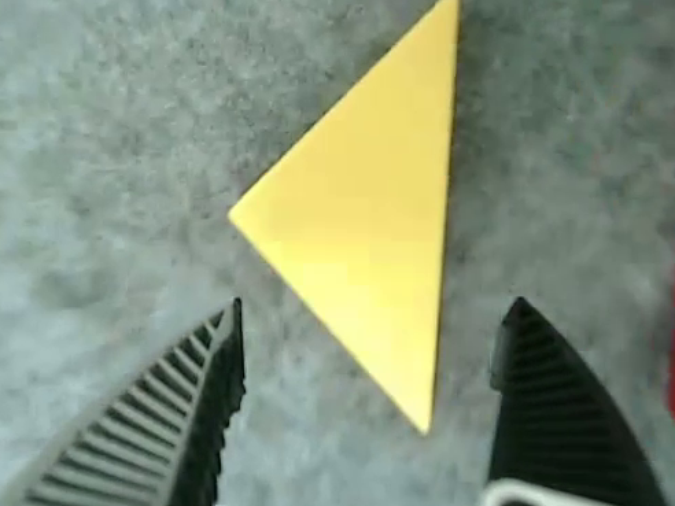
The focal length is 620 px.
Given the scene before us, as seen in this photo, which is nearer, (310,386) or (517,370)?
(517,370)

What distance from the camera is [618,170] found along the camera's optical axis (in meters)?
0.133

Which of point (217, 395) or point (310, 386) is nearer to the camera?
point (217, 395)

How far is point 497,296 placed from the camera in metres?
0.142

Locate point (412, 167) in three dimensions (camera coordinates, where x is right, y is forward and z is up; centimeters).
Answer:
(1.5, 12.8, 1.7)

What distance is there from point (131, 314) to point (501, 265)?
0.085 meters

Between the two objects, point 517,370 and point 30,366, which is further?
point 30,366

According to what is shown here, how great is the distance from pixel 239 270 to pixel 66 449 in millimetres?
62

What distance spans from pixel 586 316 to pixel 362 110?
67 millimetres

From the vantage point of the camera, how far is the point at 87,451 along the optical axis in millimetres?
85

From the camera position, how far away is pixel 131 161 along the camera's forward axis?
0.438 feet

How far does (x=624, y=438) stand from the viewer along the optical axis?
0.087 metres

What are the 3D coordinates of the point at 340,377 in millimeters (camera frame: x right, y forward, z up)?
(1, 148, -29)

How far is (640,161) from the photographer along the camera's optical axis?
0.132m

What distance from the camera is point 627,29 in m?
0.125

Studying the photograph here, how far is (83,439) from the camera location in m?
0.087

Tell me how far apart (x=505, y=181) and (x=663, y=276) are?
0.039 m

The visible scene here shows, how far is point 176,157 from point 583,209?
8.7 centimetres

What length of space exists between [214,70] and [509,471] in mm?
92

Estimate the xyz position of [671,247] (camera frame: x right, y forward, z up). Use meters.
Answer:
(0.069, 0.137, 0.001)

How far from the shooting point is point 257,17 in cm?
12.4
